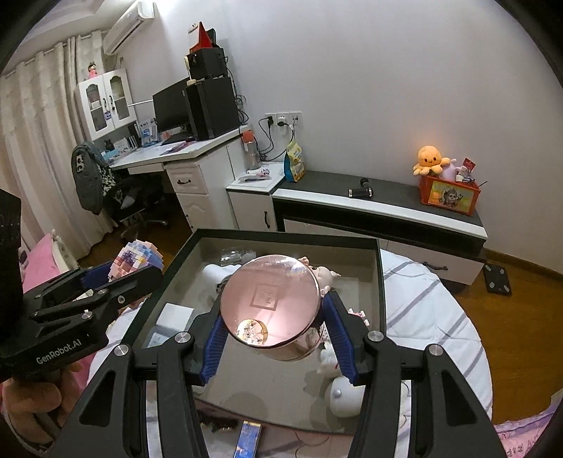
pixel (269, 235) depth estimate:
0.31 metres
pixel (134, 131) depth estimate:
1.76 metres
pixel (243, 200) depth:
1.23 metres
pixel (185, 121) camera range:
1.28 metres
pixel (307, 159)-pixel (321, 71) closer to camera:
Pixel (321, 71)
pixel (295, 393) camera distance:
0.18 metres
